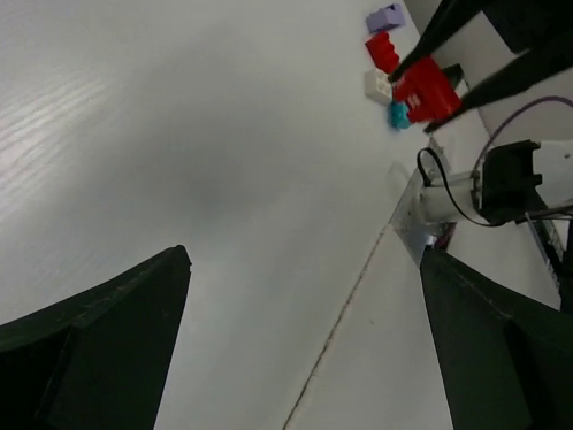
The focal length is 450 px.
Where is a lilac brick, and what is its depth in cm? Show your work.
Position in the image: (389, 17)
Edge pixels: (367, 24), (403, 13)
Apparent size = sqrt((403 - 367)**2 + (24 - 13)**2) = 38 px
Real size ~ 5.4 cm
Distance from the camera = focal length * real size / apparent size = 450 * 5.4 / 38 = 63.9 cm
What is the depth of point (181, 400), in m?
0.326
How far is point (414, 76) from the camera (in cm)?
24.6
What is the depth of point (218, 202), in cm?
38.0
